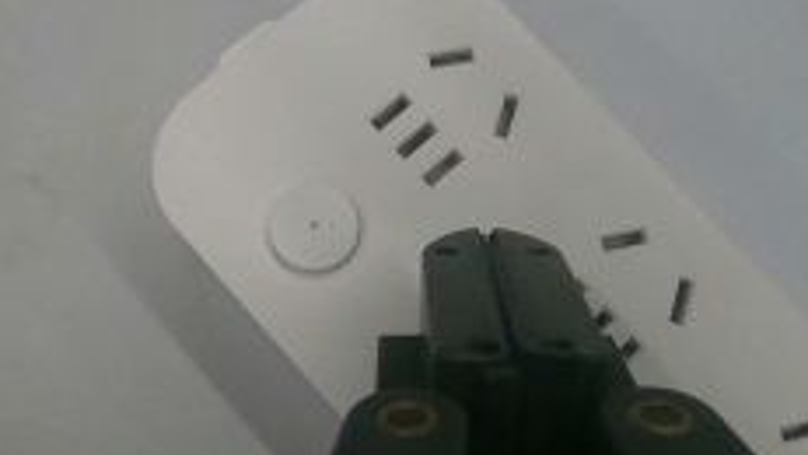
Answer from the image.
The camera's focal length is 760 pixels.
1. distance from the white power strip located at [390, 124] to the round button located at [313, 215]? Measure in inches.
0.8 inches.
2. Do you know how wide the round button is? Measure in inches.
0.6 inches.
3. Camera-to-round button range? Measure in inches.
4.7 inches.
